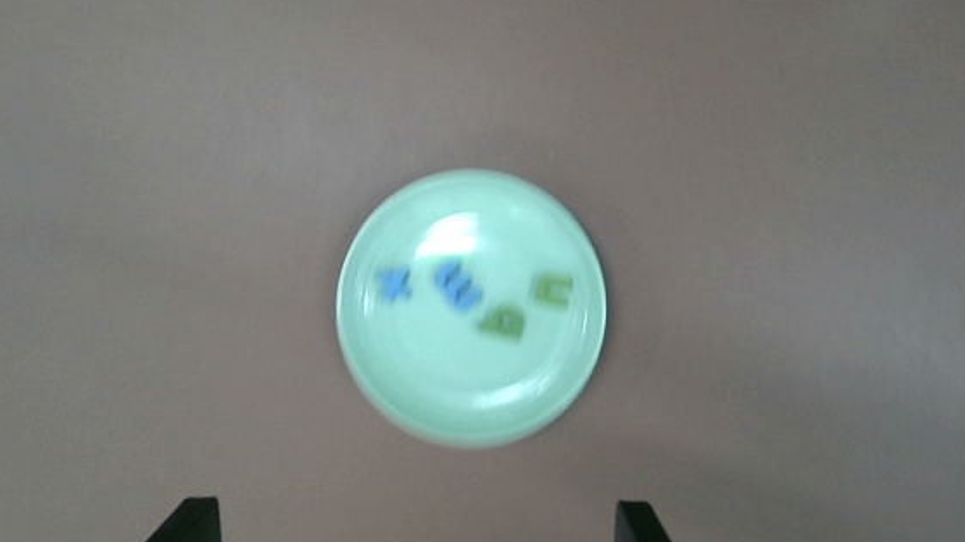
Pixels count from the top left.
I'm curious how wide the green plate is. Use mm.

198 millimetres

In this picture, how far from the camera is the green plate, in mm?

512 millimetres

